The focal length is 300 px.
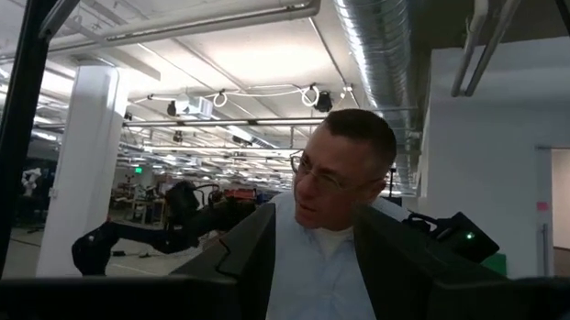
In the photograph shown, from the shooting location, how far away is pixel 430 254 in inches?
2.61

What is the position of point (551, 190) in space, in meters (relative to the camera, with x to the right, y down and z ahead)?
(2.728, 0.311, 2.980)

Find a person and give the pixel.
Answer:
[336,225]

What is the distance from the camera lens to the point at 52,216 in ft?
11.499

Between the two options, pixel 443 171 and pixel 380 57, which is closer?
pixel 380 57

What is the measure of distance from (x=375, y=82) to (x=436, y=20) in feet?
2.690

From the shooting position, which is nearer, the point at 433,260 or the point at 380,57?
the point at 433,260

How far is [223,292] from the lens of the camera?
0.048 meters

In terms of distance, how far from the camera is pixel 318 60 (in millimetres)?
3952

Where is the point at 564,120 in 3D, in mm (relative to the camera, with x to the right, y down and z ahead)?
(2853, -402, 2974)

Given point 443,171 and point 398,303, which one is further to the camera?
point 443,171

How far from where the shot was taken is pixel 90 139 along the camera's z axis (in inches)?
143.07

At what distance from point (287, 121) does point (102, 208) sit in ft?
10.137

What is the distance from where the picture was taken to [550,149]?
9.922ft

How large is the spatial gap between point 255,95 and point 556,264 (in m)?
4.533

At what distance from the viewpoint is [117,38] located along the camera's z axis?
2979 mm

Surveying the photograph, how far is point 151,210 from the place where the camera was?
5427mm

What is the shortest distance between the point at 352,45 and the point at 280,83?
7.316 ft
